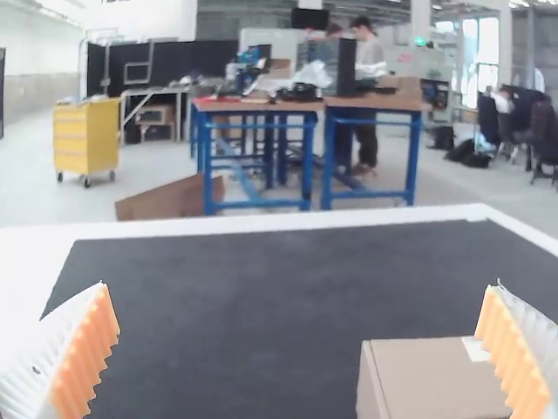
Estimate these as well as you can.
Depth comparison of the point at column 541, row 106 and the box located at column 431, row 380: the farther is the point at column 541, row 106.
The difference in camera distance, the point at column 39, row 32 minus the point at column 225, row 292, is 5.85 m.
The camera's distance to the point at column 304, row 320 comes out to 0.65 m.
